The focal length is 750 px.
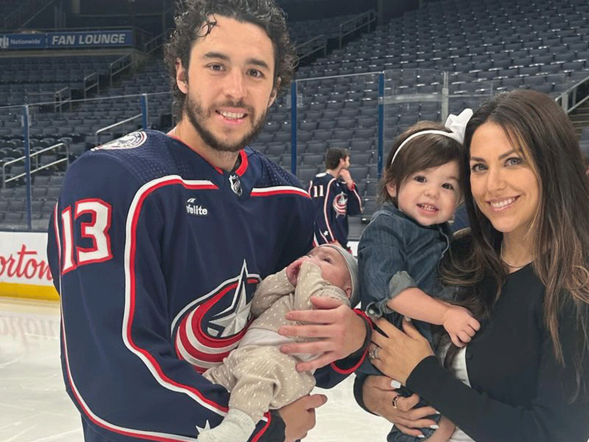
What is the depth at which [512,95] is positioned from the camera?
1377mm

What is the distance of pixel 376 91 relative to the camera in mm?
6137

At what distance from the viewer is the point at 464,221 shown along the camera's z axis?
302 cm

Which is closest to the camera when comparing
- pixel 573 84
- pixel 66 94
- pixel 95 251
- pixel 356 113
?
pixel 95 251

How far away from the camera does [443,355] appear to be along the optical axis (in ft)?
5.04

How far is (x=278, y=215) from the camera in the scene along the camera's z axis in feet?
4.99

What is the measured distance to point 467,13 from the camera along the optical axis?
1566cm

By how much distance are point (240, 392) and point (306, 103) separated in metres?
5.47

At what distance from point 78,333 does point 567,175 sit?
883 millimetres

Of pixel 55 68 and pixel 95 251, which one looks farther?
pixel 55 68

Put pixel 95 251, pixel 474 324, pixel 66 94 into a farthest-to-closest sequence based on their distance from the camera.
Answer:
pixel 66 94, pixel 474 324, pixel 95 251

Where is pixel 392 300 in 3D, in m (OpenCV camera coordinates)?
(0.21, 0.17, 1.60)

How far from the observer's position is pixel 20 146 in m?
8.08

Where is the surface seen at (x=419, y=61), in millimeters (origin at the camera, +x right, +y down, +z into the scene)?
(2247, -2857, 13424)

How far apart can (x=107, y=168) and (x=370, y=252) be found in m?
0.71

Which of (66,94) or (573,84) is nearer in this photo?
(573,84)

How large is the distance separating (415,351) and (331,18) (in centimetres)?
1802

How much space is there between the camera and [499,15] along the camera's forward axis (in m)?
14.9

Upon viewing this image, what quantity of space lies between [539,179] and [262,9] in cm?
60

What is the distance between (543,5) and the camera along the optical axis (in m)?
14.6

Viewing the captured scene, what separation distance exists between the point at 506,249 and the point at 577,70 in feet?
32.4

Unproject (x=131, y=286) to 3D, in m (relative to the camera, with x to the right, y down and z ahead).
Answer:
(-0.26, 0.10, 1.19)

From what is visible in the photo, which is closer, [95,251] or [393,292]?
[95,251]
